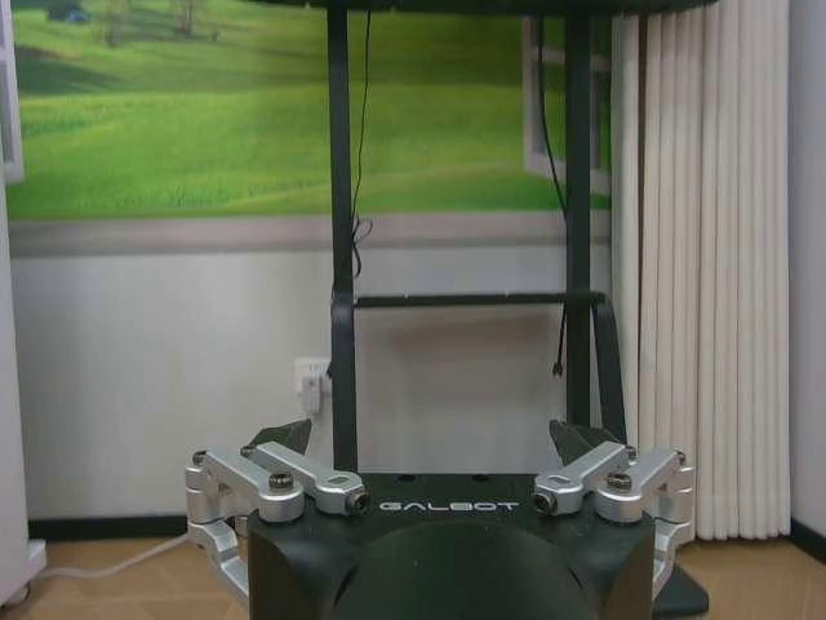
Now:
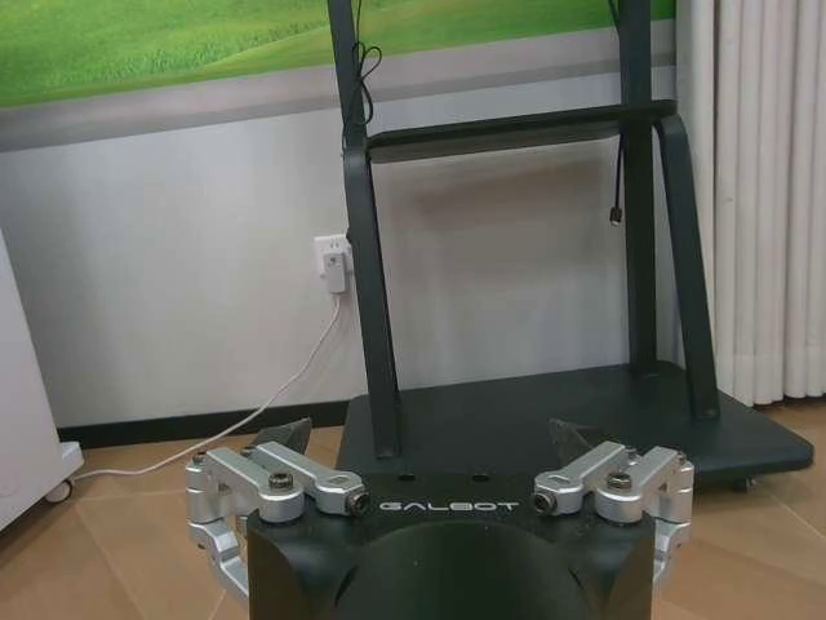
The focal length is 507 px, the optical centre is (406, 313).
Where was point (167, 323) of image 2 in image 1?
[147, 425]
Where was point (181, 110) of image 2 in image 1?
[191, 239]
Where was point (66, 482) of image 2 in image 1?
[27, 586]
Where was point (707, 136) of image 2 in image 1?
[633, 313]
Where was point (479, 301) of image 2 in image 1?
[438, 428]
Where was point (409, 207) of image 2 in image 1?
[383, 340]
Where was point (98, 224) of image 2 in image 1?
[97, 329]
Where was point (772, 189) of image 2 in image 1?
[683, 360]
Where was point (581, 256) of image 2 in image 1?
[529, 395]
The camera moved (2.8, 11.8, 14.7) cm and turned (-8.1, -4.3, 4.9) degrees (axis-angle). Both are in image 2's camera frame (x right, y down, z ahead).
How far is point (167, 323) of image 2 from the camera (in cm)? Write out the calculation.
Same point in image 1: (147, 425)
Lens distortion: small
Without the rotation = (147, 425) rotated by (8.1, 4.3, -4.9) degrees = (205, 368)
Parallax in y = 368 − 323 = 45 px
Pixels from centre = 368 − 313 = 55 px
Depth = (focal length × move down − pixels from centre × move ahead) / parallax = (507 × 11.8 − 55 × 14.7) / 45 = (5982.6 − 808.5) / 45 = 5174.1 / 45 = 115.0 cm
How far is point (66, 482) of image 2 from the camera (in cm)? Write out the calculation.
Same point in image 1: (27, 586)
Lens distortion: small
Without the rotation = (27, 586) rotated by (8.1, 4.3, -4.9) degrees = (123, 515)
Parallax in x = 123 − 66 = 57 px
Pixels from centre = 123 − 406 = -283 px
Depth = (focal length × move right − pixels from centre × move ahead) / parallax = (507 × 2.8 − (-283) × 14.7) / 57 = (1419.6 − (-4160.1)) / 57 = 5579.7 / 57 = 97.9 cm
